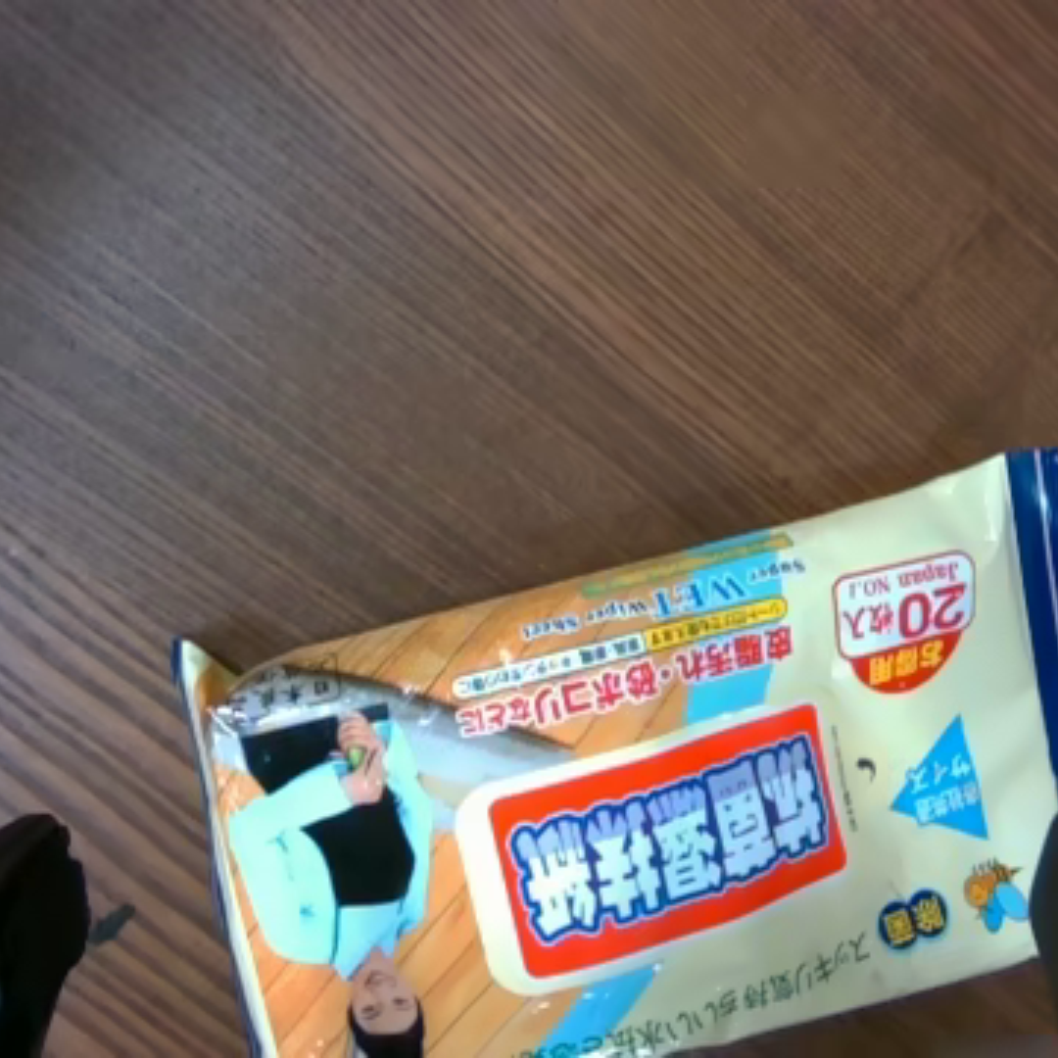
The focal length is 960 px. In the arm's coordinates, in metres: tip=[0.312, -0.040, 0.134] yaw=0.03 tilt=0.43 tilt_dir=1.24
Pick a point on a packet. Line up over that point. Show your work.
Packet: at (633, 809)
Spot straight below the gripper: (468, 654)
Offset right in the image: about 0.037 m
Offset up in the image: about -0.035 m
Image right, in the arm's axes = (cos(yaw), sin(yaw)) = (cos(0.03), sin(0.03)) = (1.000, 0.030)
Image up, in the arm's axes = (-sin(yaw), cos(yaw)) = (-0.030, 1.000)
Move = offset right * image right + offset up * image up = 0.037 * (1.000, 0.030) + (-0.035) * (-0.030, 1.000) = (0.038, -0.034) m
New position = tip + move = (0.312, -0.040) + (0.038, -0.034) = (0.350, -0.074) m
Distance to move = sqrt(0.038^2 + (-0.034)^2) = 0.051 m
Lined up to begin with (within 0.02 m)? 0.051 >= 0.02, so no
